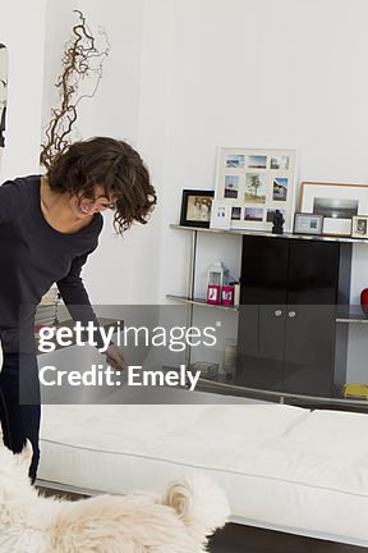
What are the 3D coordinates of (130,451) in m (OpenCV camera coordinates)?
(-0.18, 0.58, 3.87)

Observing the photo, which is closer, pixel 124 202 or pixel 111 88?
pixel 124 202

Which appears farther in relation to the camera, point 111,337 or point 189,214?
point 189,214

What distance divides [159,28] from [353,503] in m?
4.00

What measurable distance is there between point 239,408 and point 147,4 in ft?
10.1

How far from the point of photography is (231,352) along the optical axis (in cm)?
678

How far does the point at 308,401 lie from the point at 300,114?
1.67m

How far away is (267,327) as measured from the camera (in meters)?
6.54

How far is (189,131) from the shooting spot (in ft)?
23.0

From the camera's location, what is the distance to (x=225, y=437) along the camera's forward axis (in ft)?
13.3

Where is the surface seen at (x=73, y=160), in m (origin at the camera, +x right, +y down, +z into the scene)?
(-0.30, -0.31, 3.01)

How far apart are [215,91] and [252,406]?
288 centimetres

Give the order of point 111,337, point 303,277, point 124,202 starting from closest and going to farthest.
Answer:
point 124,202 < point 111,337 < point 303,277

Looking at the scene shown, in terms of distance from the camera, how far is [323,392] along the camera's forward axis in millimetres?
6452

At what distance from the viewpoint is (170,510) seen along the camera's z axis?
120 inches

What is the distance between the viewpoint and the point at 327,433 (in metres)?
4.22

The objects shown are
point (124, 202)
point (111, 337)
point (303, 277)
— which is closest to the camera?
point (124, 202)

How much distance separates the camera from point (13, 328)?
326 cm

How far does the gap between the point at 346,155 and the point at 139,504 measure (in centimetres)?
396

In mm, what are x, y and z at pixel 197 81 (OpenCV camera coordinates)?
(88, -1218, 6971)

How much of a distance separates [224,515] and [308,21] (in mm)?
4217

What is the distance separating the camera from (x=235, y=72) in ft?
22.5

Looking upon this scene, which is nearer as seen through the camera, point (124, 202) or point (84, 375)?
point (124, 202)
